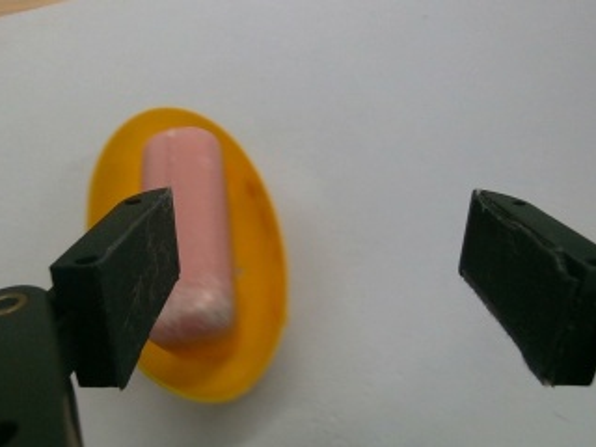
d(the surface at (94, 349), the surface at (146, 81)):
23.0 centimetres
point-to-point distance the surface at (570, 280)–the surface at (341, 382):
13.4 centimetres
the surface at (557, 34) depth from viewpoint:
33.4 centimetres
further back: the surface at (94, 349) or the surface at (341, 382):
the surface at (341, 382)
